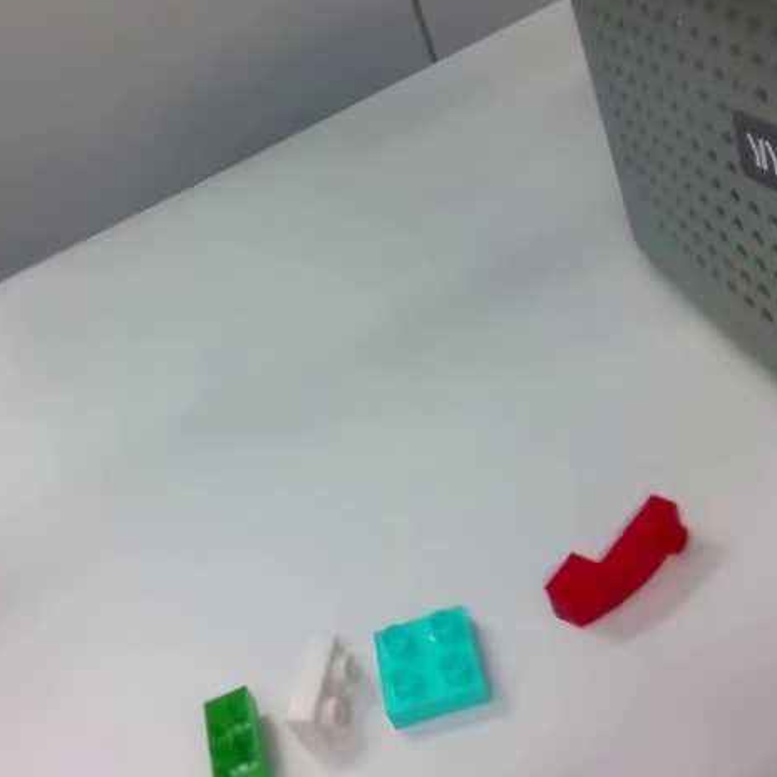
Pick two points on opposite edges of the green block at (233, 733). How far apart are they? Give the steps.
Real span ≈ 1.8 cm
Edges: (209, 737), (263, 730)
Span in pixels = √((263 - 209)² + (737 - 730)²) = 54 px
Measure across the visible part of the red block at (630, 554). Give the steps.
Real span ≈ 4.9 cm
Edges: (554, 609), (679, 519)
Span in pixels = √((679 - 554)² + (609 - 519)²) = 154 px
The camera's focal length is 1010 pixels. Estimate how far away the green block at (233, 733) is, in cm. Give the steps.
Distance from the camera = focal length × real span / span in pixels = 1010 × 1.8 / 54 = 33.7 cm
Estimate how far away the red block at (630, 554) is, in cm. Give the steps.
Distance from the camera = focal length × real span / span in pixels = 1010 × 4.9 / 154 = 32.1 cm
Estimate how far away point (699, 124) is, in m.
0.323
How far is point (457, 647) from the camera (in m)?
0.321
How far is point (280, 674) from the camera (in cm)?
35.3
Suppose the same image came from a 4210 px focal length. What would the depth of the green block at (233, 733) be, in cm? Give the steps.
Distance from the camera = focal length × real span / span in pixels = 4210 × 1.8 / 54 = 140.3 cm
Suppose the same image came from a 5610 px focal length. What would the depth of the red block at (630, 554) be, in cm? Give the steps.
Distance from the camera = focal length × real span / span in pixels = 5610 × 4.9 / 154 = 178.5 cm
